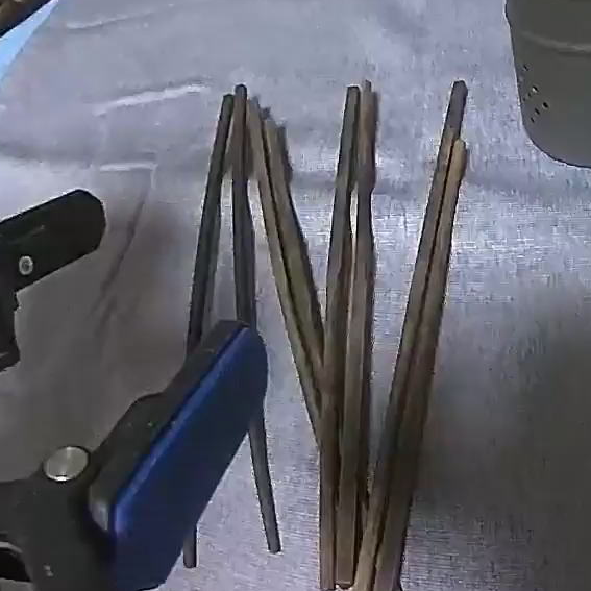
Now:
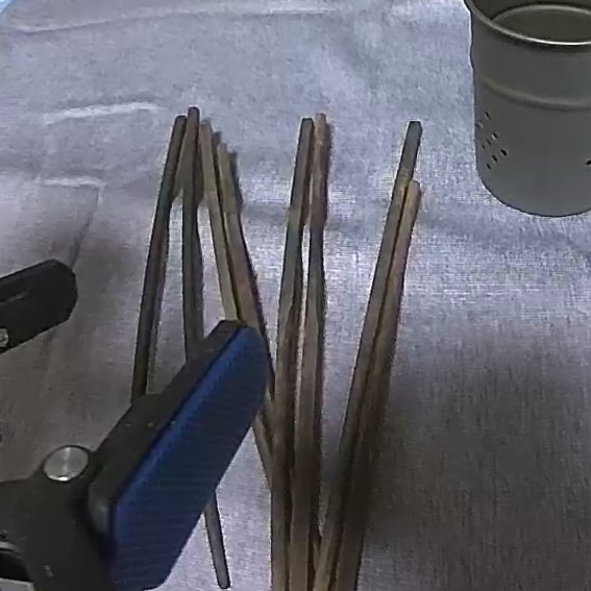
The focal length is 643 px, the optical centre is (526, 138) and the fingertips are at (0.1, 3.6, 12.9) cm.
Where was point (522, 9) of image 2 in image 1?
out of view
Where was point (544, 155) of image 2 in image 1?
[585, 104]
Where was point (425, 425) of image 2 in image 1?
[474, 383]
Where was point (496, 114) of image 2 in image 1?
[534, 65]
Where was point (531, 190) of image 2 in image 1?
[575, 141]
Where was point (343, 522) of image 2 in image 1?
[390, 483]
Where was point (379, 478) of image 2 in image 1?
[428, 437]
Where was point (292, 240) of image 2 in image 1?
[340, 206]
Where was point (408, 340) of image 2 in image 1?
[457, 298]
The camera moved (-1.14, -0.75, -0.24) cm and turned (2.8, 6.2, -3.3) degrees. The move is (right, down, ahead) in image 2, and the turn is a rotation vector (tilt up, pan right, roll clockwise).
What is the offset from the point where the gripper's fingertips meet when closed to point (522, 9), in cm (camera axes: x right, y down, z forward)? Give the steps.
Same point in image 1: out of view, so can't triangulate
Depth ~ 28.4 cm
Right of the camera = (x - centre x) * depth / focal length = (522 - 526) * 28.4 / 643 = -0.2 cm
Down from the camera = (y - centre y) * depth / focal length = (9 - 138) * 28.4 / 643 = -5.7 cm
Offset = (right, down, depth) - fingertips = (-0.2, -5.7, 28.4) - (0.1, 3.6, 12.9) = (-0.3, -9.3, 15.5) cm
Between the fingers? no
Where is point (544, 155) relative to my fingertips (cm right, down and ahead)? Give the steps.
Same point in image 1: (585, 104)
Lens distortion: small
With the camera's turn undone = (585, 104) rotated by (-2.8, -6.2, 3.3) degrees = (516, 137)
Shift in x = 516 - 544 = -28 px
Pixels from centre = 516 - 526 = -10 px
Depth = (focal length * move right - pixels from centre * move ahead) / shift = (643 * (-1.14) - (-10) * (-0.24)) / (-28) = (-733.02 - 2.4) / (-28) = -735.42 / (-28) = 26.3 cm
Right of the camera = (x - centre x) * depth / focal length = (544 - 526) * 26.3 / 643 = 0.7 cm
Down from the camera = (y - centre y) * depth / focal length = (155 - 138) * 26.3 / 643 = 0.7 cm
Offset = (right, down, depth) - fingertips = (0.7, 0.7, 26.3) - (0.1, 3.6, 12.9) = (0.6, -2.9, 13.4) cm
Between the fingers? no
